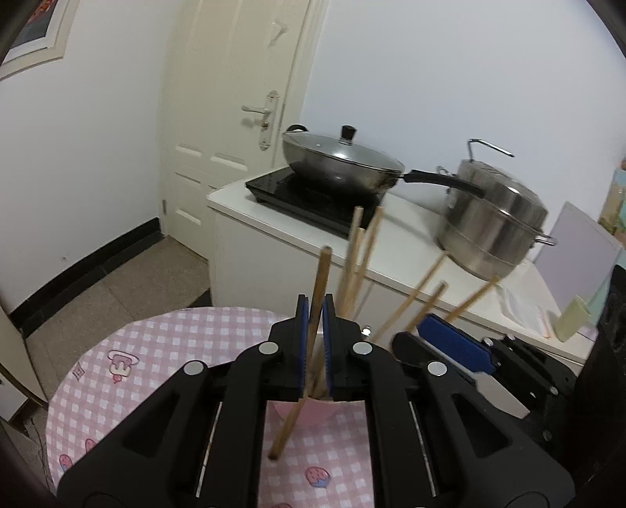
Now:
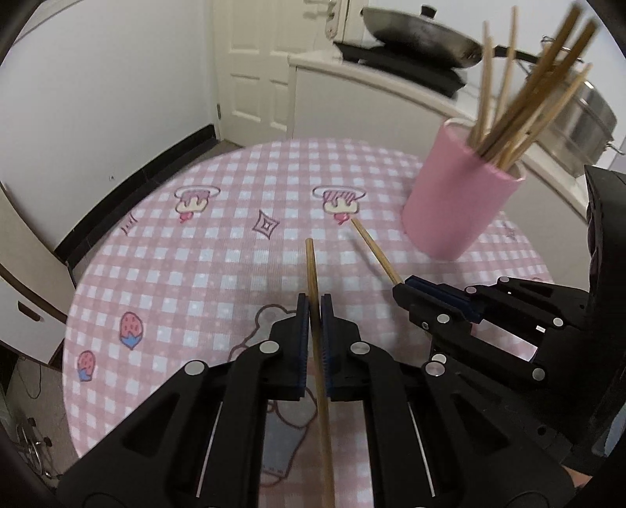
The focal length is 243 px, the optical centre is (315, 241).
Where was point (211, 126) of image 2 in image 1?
[157, 220]
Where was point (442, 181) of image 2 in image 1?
hidden
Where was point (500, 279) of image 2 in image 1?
moved
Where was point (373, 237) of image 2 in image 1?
hidden
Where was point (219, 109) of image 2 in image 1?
[164, 204]
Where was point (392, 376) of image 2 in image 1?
on the gripper
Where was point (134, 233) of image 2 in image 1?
[85, 382]
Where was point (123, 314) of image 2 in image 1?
[88, 440]
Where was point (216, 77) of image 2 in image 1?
[163, 172]
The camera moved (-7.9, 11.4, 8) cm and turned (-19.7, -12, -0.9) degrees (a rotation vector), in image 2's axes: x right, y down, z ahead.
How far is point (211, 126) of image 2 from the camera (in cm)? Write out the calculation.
In image 1: (157, 220)
Lens distortion: too large to triangulate
Depth by eye ≈ 141.5 cm
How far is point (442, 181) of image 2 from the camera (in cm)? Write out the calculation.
In image 1: hidden, so can't triangulate
Depth by eye ≈ 15.9 cm
